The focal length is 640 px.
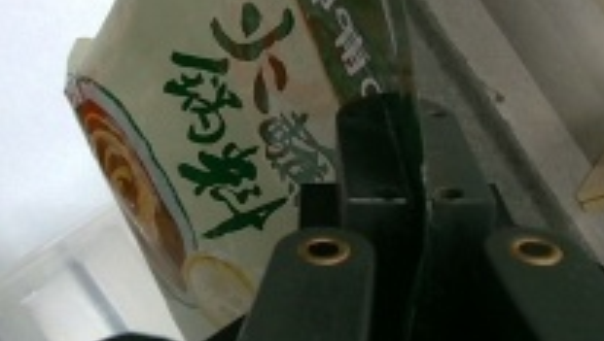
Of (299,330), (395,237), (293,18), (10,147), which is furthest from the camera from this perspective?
(10,147)

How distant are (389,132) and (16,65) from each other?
12.32 inches

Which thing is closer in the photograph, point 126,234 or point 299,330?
point 299,330

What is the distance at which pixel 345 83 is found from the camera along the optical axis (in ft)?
0.368

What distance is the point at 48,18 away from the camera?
369 millimetres

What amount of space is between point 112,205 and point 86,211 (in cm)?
1.4

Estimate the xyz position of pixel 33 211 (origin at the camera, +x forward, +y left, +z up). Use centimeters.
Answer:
(33.7, 13.8, -2.0)

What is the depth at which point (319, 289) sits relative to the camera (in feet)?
0.216

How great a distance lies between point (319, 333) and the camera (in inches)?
2.36

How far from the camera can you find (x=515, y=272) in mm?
67

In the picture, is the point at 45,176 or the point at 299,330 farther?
the point at 45,176

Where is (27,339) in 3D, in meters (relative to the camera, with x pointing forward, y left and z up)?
(0.320, 0.131, -0.081)

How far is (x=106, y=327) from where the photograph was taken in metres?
0.340

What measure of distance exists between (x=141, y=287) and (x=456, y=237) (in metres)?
0.300

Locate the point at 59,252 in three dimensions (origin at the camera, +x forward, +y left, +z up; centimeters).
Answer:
(33.8, 12.4, -4.1)

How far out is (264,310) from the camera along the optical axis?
63mm

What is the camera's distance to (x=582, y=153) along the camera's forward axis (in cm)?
163.2

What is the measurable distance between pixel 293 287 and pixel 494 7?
67.31 inches

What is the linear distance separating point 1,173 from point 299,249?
0.304 m

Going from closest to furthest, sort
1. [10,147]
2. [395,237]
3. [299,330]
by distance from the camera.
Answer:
[299,330] < [395,237] < [10,147]

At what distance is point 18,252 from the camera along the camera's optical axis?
1.079 feet

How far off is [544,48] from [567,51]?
0.109 m

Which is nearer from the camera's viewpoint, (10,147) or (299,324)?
(299,324)
